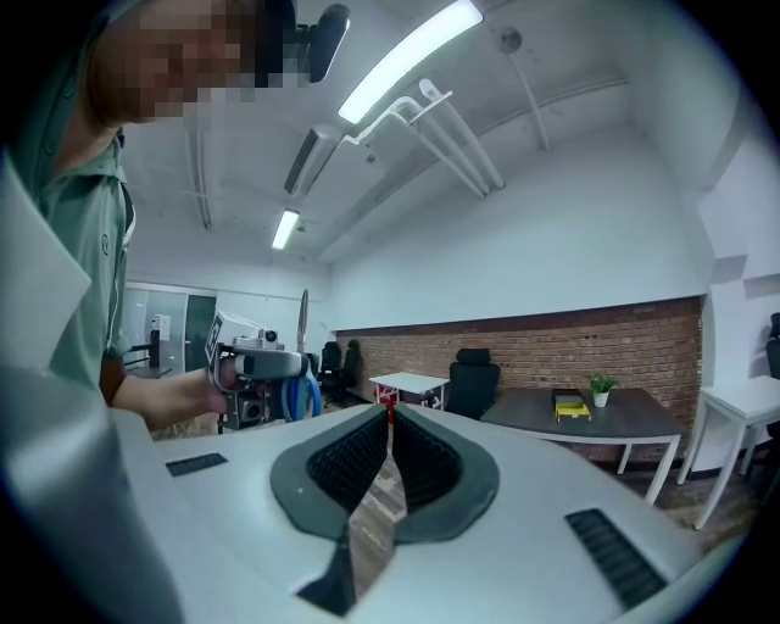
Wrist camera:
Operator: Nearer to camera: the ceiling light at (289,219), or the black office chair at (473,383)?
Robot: Should be the black office chair.
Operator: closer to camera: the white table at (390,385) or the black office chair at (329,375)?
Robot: Should be the white table.
